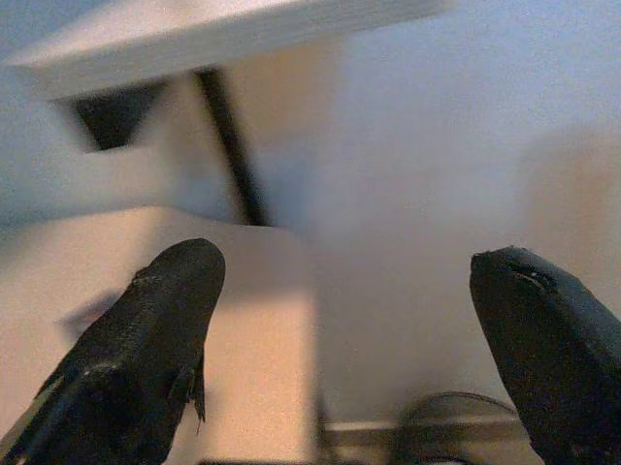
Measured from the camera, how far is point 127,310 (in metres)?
0.069

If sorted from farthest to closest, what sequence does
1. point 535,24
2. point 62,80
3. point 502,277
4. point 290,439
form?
point 535,24 > point 290,439 > point 62,80 > point 502,277

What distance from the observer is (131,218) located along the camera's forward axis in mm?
393

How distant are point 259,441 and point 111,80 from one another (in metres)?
0.193

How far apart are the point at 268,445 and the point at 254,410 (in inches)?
0.87

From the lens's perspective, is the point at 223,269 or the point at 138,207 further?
the point at 138,207

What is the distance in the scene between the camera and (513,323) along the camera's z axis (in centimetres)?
8.1

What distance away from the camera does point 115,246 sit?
36.4cm

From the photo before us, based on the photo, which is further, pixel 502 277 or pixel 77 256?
pixel 77 256

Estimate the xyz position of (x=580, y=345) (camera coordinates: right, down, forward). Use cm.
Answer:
(4.3, 1.7, 6.3)

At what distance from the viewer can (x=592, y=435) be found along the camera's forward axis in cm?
6.1

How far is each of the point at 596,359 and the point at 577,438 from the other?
0.014m

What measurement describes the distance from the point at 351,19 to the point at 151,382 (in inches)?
4.76

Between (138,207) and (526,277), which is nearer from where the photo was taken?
(526,277)

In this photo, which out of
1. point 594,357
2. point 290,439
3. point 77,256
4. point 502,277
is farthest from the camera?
point 77,256

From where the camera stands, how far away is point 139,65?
131 millimetres

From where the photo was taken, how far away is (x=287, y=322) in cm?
28.2

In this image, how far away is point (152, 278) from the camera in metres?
0.078

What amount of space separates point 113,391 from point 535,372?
0.238ft

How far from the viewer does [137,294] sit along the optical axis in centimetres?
7.3

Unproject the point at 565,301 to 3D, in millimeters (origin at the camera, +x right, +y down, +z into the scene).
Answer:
(45, 12, 71)

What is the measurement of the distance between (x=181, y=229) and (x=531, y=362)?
0.336 meters

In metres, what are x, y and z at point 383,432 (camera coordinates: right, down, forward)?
(0.147, 0.403, 0.821)
